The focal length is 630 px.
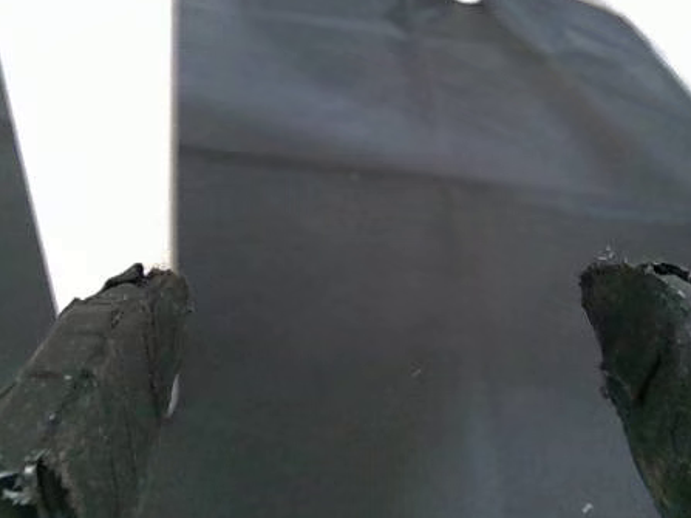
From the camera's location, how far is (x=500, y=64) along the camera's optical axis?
46.3 cm

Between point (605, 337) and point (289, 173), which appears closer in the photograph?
point (605, 337)

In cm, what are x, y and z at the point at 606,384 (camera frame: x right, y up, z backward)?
(3.9, -1.9, -9.5)

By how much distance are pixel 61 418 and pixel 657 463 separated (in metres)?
0.072

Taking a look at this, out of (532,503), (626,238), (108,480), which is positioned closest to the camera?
(108,480)

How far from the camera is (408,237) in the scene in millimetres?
284

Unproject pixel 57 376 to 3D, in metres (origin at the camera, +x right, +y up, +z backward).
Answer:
(-0.032, -0.013, -0.069)

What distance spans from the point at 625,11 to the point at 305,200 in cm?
44.3

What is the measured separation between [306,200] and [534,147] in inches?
5.96

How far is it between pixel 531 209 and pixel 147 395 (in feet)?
0.858

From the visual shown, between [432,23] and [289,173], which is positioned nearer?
[289,173]

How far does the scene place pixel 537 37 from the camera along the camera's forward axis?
0.516 metres

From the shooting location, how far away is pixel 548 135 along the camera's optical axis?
0.378 metres

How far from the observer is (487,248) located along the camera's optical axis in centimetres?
28.4

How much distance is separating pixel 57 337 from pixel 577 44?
52.8cm

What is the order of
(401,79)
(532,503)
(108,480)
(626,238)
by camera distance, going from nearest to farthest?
(108,480) < (532,503) < (626,238) < (401,79)

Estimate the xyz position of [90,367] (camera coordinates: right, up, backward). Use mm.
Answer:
(-29, -12, -71)

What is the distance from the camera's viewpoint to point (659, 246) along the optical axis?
29.8 cm

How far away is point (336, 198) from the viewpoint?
300mm

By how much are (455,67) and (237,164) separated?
21.2 cm

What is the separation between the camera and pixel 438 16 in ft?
1.716

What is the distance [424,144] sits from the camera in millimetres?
354
